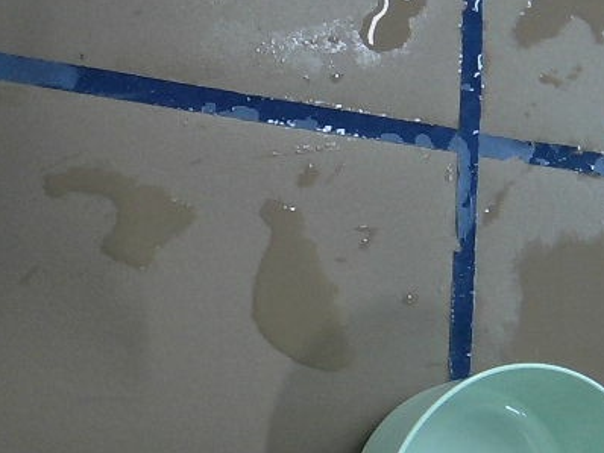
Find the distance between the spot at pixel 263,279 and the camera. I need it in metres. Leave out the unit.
0.263
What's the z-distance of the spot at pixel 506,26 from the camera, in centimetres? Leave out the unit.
31.4
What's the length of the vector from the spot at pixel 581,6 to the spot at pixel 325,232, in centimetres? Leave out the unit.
16.2
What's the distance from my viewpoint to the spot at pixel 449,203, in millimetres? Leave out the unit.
295
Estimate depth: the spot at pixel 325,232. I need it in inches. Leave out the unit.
10.8
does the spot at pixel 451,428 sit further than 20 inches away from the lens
no
